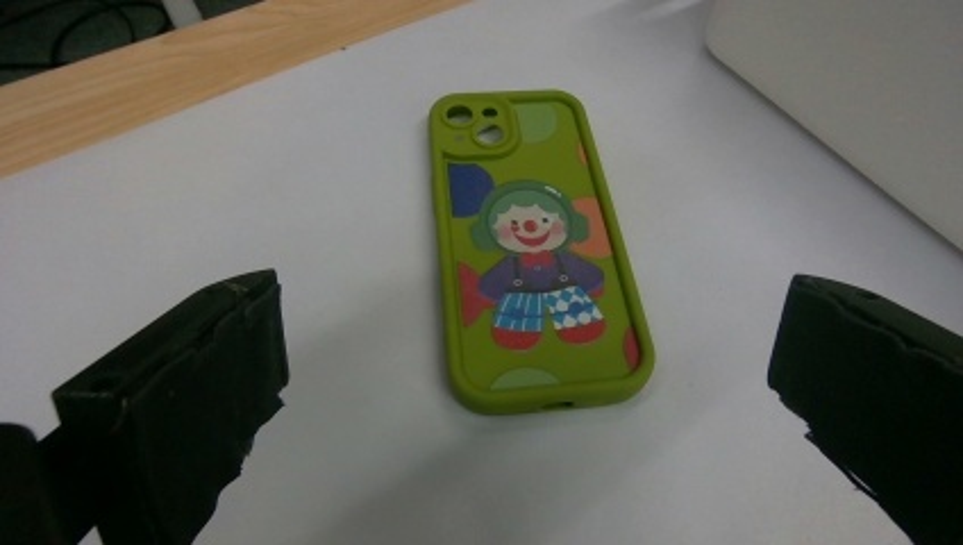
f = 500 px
<question>Can I get the width of the phone case in cm?</question>
<answer>7</answer>
<question>What's the depth to the phone case in cm?</question>
<answer>18</answer>
